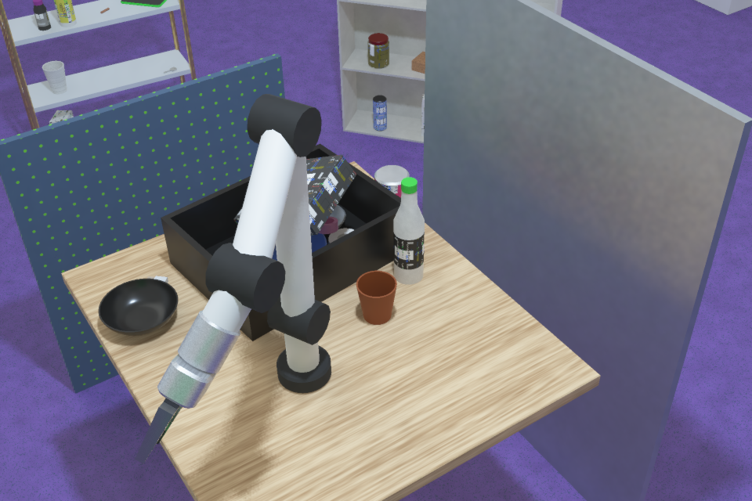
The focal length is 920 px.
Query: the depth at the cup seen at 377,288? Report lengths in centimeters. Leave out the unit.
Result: 176
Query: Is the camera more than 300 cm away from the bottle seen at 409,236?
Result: no
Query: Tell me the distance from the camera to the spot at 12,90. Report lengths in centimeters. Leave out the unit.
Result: 387
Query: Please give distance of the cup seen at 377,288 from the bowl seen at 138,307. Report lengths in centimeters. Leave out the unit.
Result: 47
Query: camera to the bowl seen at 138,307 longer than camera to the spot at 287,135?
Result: yes
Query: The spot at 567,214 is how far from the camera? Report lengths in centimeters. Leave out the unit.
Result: 190
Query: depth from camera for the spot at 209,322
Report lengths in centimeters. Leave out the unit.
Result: 123
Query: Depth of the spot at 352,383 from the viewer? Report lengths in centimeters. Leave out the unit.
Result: 163
